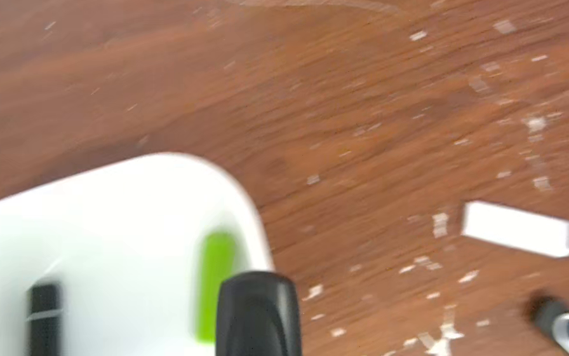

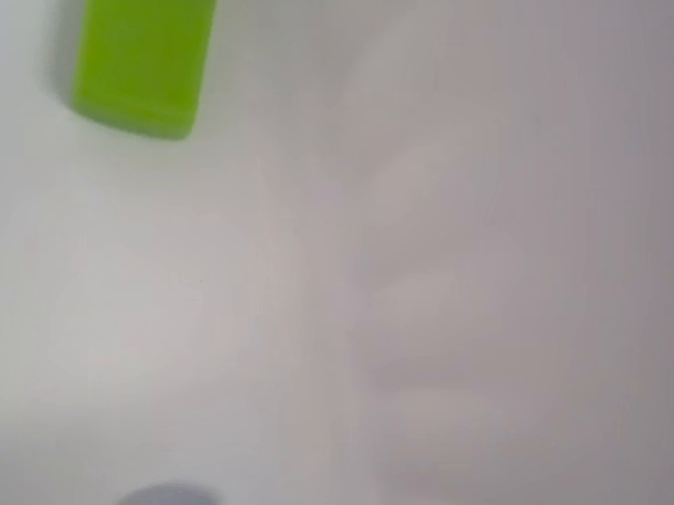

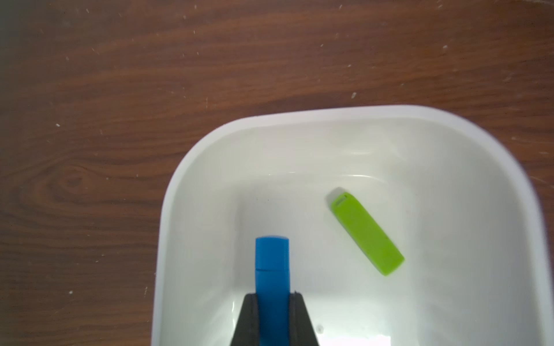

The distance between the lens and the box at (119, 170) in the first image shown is 0.213 metres.
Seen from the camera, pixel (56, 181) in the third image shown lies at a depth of 0.194 metres.
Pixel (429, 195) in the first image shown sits 0.272 metres from the camera.
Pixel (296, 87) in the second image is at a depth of 0.113 metres.
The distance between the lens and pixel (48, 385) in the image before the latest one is 0.093 metres.
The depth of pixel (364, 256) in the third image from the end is 0.263 metres.
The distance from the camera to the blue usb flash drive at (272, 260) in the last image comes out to 0.091 metres.
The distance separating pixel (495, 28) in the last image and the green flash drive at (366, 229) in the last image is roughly 0.183 metres.
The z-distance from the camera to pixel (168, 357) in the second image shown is 0.101 metres.
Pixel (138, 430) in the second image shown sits 0.098 metres from the camera.
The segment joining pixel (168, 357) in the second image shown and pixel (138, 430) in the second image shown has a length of 0.011 metres.
